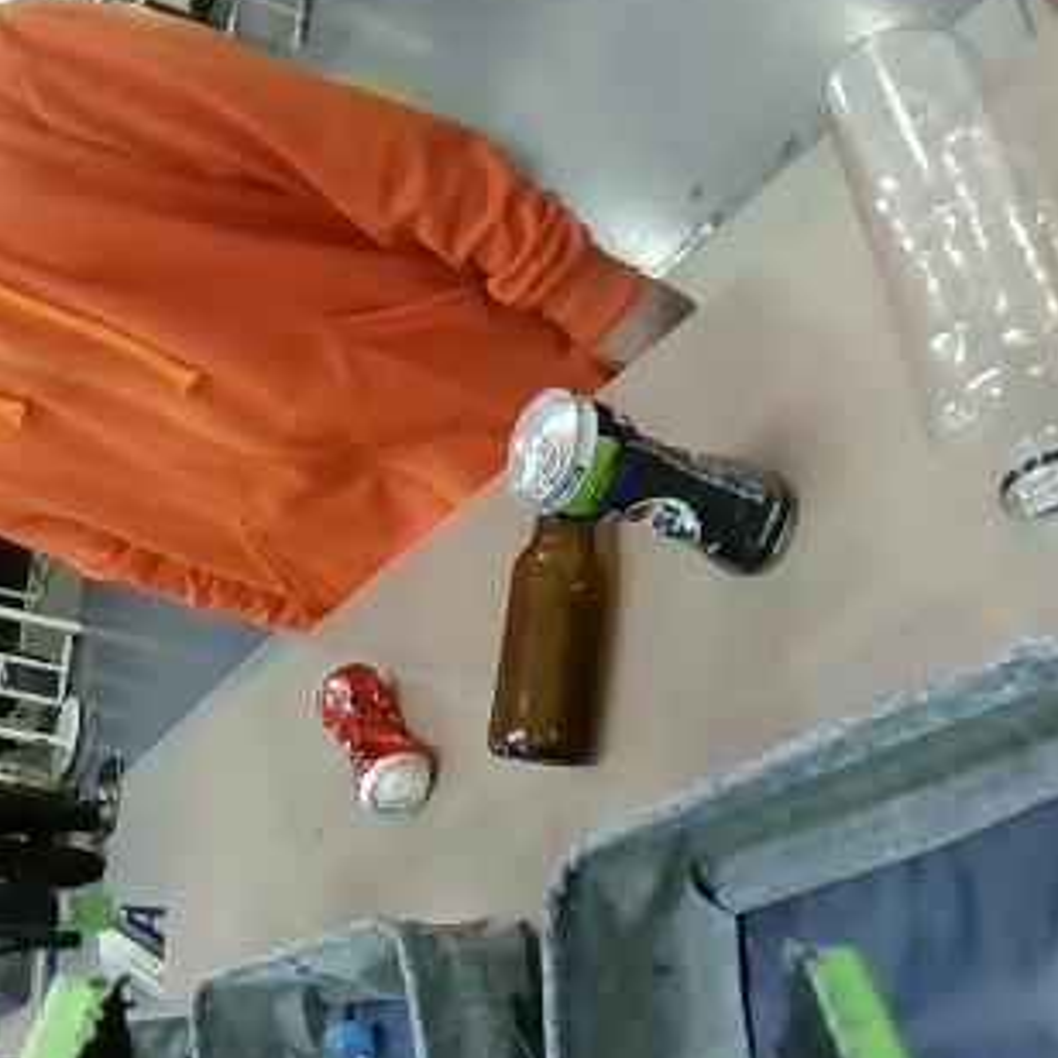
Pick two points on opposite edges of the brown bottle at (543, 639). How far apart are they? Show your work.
Physical span ≈ 5.3 cm
Edges: (506, 634), (601, 648)
Apparent span = √((601 - 506)² + (648 - 634)²) = 96 px
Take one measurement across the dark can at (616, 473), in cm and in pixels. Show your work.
Physical span ≈ 14.1 cm
Edges: (512, 438), (792, 532)
Apparent span = √((792 - 512)² + (532 - 438)²) = 295 px
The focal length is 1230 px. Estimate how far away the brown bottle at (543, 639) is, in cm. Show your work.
Depth = focal length · physical span / apparent span = 1230 · 5.3 / 96 = 67.9 cm
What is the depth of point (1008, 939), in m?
0.411
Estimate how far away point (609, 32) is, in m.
2.665
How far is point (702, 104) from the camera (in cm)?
228.0
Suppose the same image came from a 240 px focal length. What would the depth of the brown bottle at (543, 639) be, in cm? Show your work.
Depth = focal length · physical span / apparent span = 240 · 5.3 / 96 = 13.2 cm
